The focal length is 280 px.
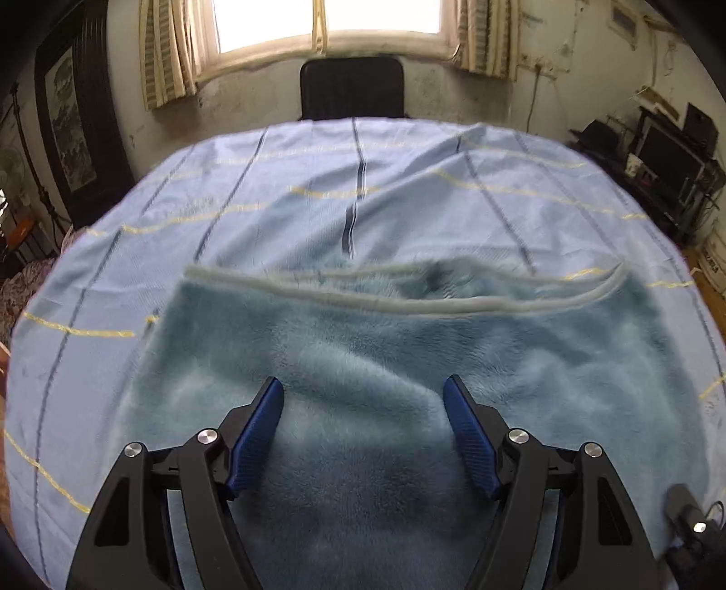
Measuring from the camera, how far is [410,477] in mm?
87

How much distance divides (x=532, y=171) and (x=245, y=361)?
0.455 metres

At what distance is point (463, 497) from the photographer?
0.081 m

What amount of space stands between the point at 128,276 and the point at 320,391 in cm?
25.9

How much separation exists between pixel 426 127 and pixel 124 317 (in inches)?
20.01

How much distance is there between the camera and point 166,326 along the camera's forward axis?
11.8 centimetres

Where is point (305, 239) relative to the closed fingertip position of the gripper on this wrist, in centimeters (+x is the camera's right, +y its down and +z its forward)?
(-4.3, -8.5, 6.7)

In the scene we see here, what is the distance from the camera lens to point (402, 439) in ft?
0.311

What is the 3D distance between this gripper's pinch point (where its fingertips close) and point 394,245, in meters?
0.125

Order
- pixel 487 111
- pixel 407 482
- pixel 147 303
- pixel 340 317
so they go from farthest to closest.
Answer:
1. pixel 487 111
2. pixel 147 303
3. pixel 340 317
4. pixel 407 482

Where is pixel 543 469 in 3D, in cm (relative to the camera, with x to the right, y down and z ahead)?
(5.0, 4.5, 5.7)

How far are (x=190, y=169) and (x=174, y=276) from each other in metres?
0.277

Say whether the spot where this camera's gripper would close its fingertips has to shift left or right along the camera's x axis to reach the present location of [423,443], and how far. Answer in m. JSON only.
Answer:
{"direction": "right", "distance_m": 0.022}

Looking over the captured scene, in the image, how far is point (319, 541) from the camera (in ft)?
0.243

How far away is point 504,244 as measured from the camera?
22.8cm

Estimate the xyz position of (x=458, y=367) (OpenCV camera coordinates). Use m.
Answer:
(0.040, 0.025, 0.114)

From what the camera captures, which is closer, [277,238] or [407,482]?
[407,482]

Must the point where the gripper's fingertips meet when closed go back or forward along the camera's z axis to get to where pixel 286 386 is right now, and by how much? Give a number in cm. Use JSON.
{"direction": "back", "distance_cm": 2.1}

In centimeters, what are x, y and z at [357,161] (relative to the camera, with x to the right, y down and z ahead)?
(-0.9, -18.4, 31.8)

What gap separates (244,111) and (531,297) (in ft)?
4.351

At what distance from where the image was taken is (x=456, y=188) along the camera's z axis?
0.281 meters

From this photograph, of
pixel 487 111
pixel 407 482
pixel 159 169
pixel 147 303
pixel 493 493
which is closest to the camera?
pixel 493 493

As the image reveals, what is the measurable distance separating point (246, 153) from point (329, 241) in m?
0.308

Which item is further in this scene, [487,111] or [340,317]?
[487,111]

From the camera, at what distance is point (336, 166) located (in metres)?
0.310

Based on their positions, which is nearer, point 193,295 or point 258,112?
point 193,295

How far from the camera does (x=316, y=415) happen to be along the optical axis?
0.339ft
